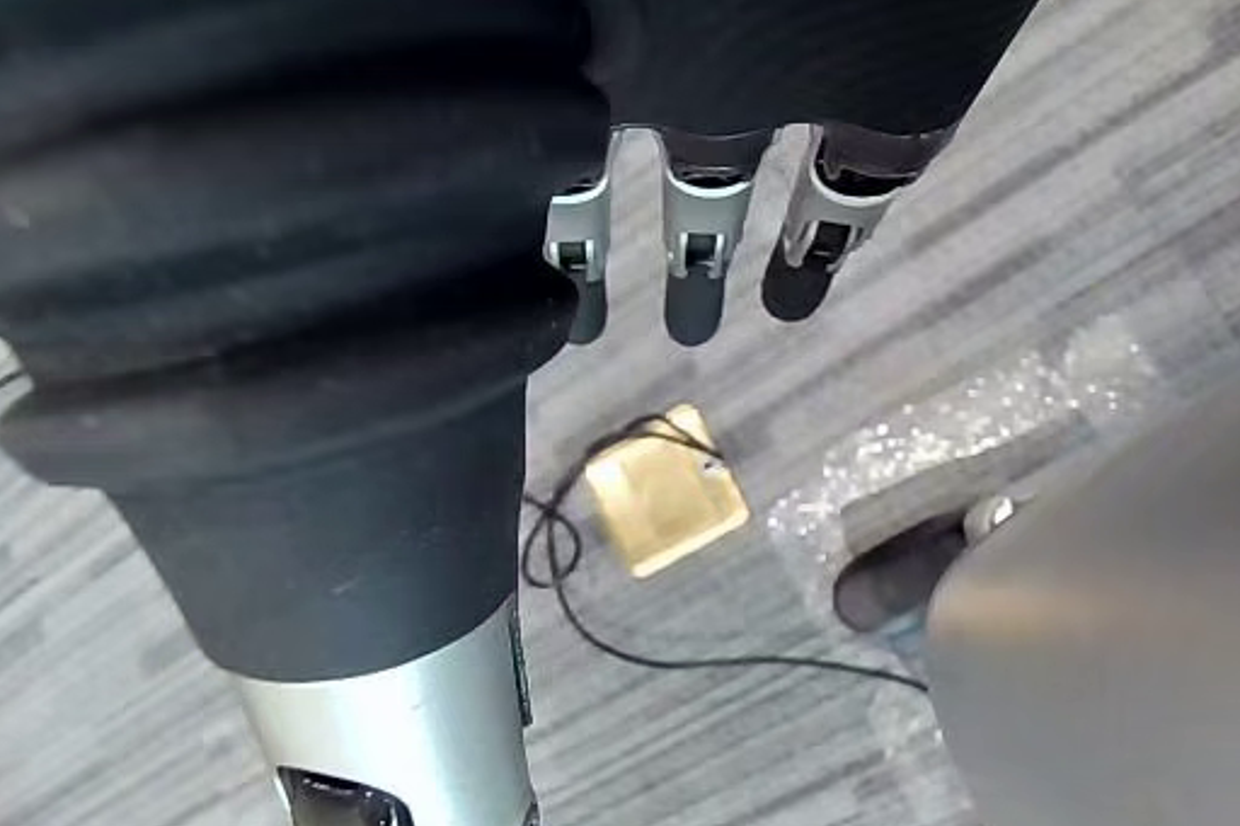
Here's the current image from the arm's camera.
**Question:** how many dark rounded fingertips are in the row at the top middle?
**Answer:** there are three of them.

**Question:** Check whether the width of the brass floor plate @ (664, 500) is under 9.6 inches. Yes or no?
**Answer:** yes

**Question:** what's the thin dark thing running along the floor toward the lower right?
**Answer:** a thin black cord or cable

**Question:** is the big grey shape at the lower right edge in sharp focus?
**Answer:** no, it's blurry

